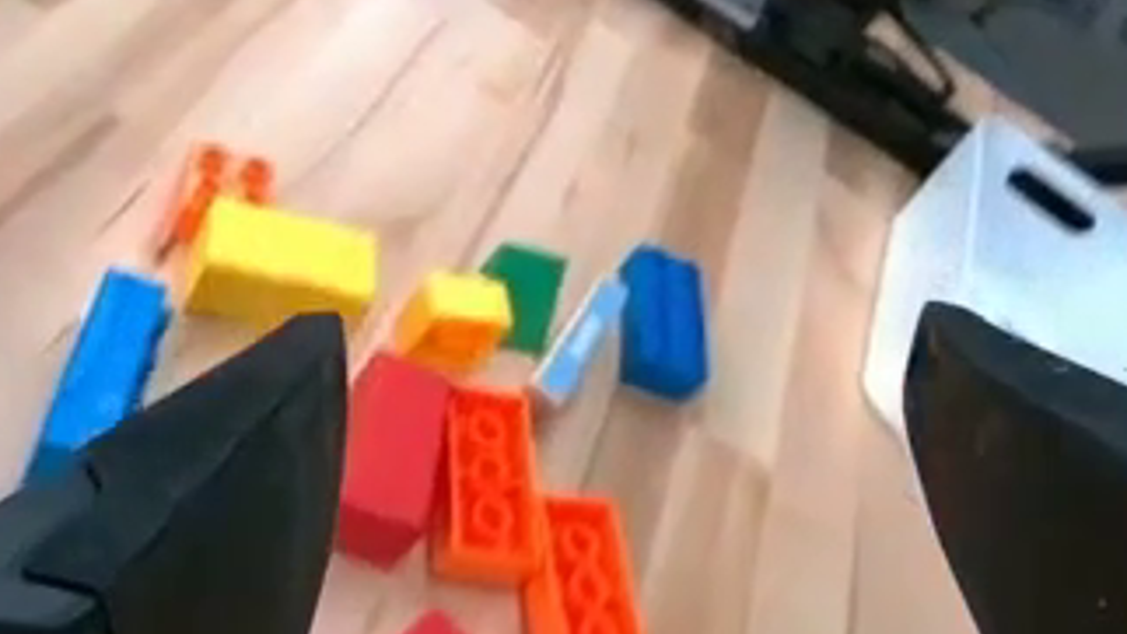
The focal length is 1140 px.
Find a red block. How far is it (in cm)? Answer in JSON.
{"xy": [393, 439], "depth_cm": 36.6}
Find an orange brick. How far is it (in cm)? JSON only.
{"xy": [582, 632], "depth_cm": 36.1}
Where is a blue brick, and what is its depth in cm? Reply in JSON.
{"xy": [666, 341], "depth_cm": 47.5}
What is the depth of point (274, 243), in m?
0.395
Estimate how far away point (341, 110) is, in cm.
50.2
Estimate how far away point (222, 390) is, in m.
0.087
